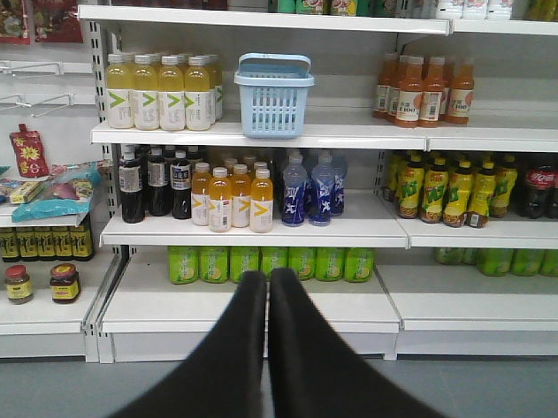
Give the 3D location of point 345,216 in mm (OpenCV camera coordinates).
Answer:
(213, 23, 1415)

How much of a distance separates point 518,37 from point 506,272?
80.4 cm

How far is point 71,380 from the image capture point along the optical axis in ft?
4.130

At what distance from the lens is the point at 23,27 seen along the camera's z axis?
1245 millimetres

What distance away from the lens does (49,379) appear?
1.255 m

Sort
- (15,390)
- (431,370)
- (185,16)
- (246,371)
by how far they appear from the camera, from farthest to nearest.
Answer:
(431,370), (15,390), (185,16), (246,371)

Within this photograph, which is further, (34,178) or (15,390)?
(34,178)

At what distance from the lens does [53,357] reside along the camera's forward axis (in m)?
1.321

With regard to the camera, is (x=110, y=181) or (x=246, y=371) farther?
(x=110, y=181)

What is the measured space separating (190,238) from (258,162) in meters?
0.313

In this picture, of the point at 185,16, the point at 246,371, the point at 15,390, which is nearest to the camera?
the point at 246,371

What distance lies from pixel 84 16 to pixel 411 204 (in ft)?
3.451

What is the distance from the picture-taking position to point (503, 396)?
51.39 inches

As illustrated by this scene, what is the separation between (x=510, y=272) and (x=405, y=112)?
77.4cm

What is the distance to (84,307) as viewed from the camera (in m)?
1.315

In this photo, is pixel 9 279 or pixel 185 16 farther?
pixel 9 279

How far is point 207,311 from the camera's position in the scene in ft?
4.407

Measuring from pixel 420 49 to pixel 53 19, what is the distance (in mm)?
1145

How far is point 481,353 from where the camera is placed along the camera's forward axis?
4.700 feet

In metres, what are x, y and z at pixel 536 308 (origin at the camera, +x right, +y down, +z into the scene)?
(0.817, 0.317, 1.433)

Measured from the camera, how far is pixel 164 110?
1.102 m

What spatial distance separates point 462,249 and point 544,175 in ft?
1.240

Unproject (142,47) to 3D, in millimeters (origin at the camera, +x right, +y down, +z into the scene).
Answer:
(-432, -514, 1359)
